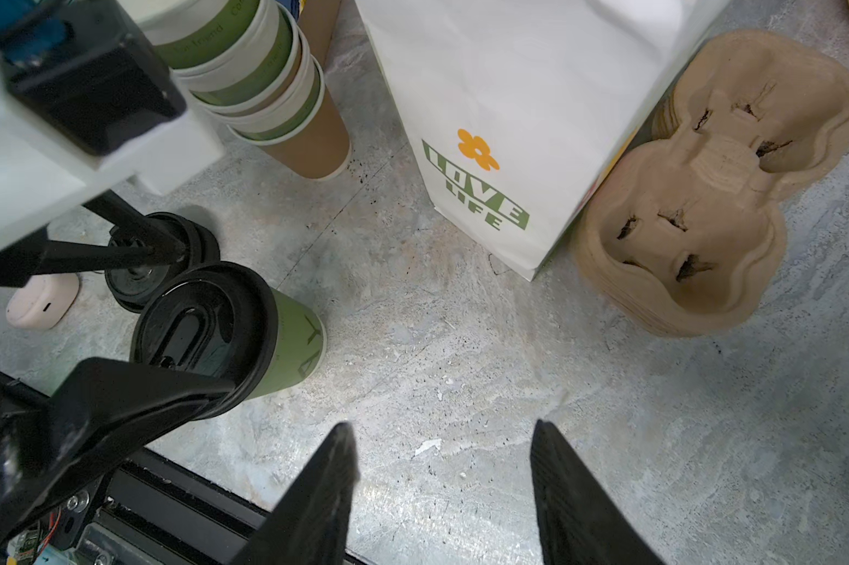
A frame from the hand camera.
in this photo, which way does the white paper bag at <537, 18> have to slide to end up at the round black plastic sip lid at <206, 327>: right or left? Left.
In comparison to the white paper bag at <537, 18>, how is the round black plastic sip lid at <206, 327> placed relative to the camera: closer or farther? Farther.
what vertical direction in the picture gets the gripper away from the white paper bag at <537, 18>, down or up? Down.
